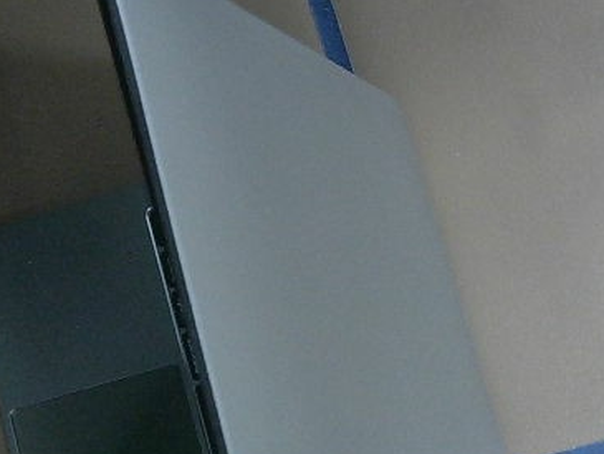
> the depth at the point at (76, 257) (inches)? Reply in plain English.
In camera coordinates, the point at (76, 257) has a depth of 14.2 inches.
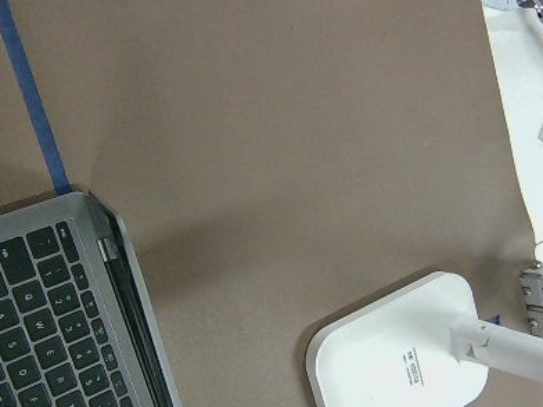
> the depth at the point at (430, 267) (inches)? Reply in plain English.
In camera coordinates, the point at (430, 267) has a depth of 22.3 inches.
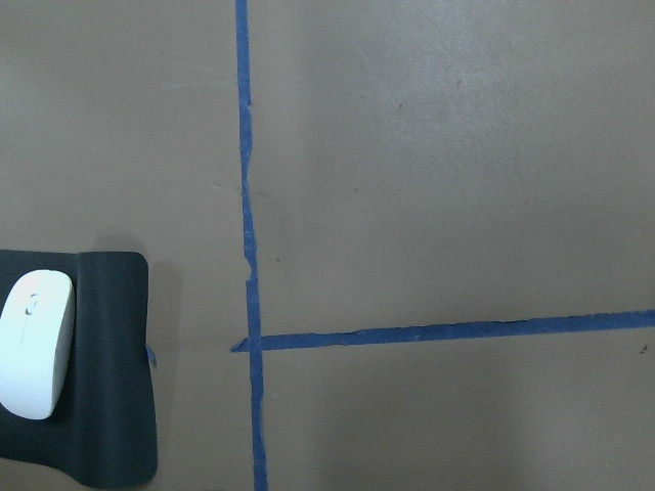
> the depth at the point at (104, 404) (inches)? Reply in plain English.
In camera coordinates, the point at (104, 404) has a depth of 13.4 inches.
